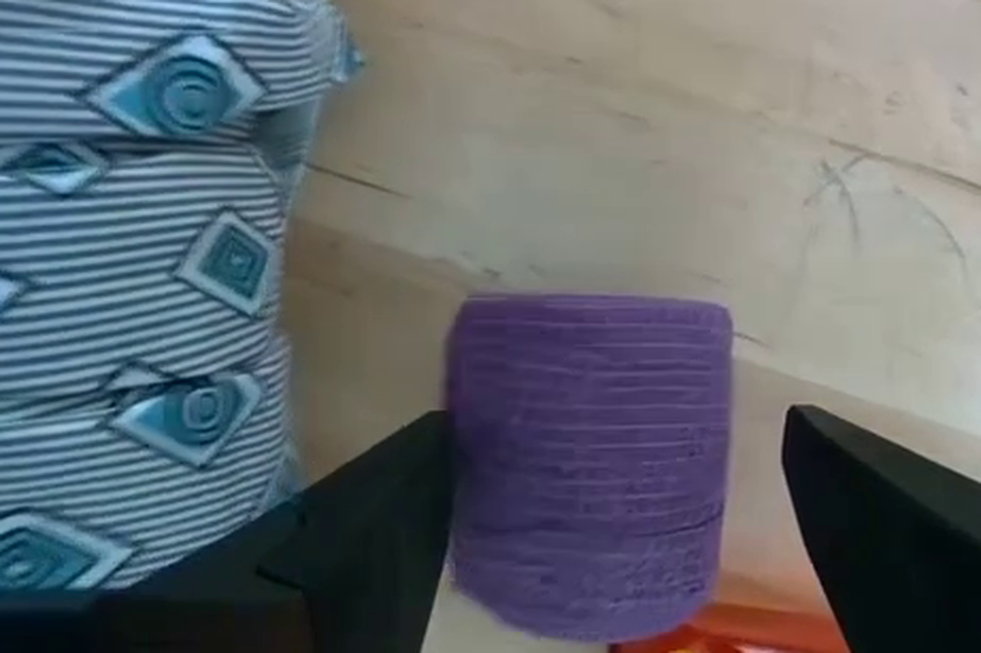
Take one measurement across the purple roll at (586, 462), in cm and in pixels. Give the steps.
Physical size: about 5.3 cm
Opposite edges: (583, 638), (590, 296)
Size in the image = sqrt((590 - 583)^2 + (638 - 296)^2) = 342 px
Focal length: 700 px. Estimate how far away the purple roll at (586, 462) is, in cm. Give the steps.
Distance from the camera = focal length * physical size / size in the image = 700 * 5.3 / 342 = 10.8 cm
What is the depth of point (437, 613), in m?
0.164
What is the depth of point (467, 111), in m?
0.145
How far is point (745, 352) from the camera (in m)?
0.148
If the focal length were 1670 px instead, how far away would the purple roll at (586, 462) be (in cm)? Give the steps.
Distance from the camera = focal length * physical size / size in the image = 1670 * 5.3 / 342 = 25.9 cm
